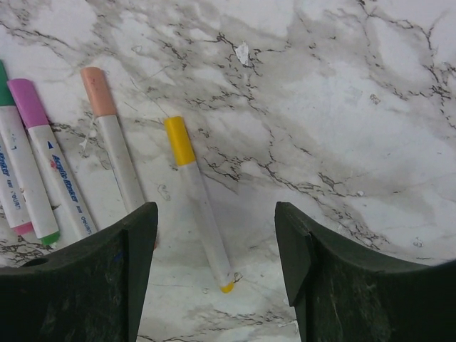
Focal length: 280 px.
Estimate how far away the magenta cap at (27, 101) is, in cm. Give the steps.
True span: about 3.0 cm
Opposite edges: (18, 79), (38, 125)
Apparent span = sqrt((38 - 18)^2 + (125 - 79)^2) = 50 px
Depth = focal length * true span / apparent span = 280 * 3.0 / 50 = 16.8 cm
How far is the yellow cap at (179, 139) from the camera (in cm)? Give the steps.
True span: about 3.0 cm
Opposite edges: (172, 118), (187, 164)
Apparent span = sqrt((187 - 172)^2 + (164 - 118)^2) = 48 px
Depth = focal length * true span / apparent span = 280 * 3.0 / 48 = 17.5 cm
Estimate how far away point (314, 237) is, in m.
0.094
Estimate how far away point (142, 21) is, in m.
0.173
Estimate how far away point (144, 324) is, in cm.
20.5
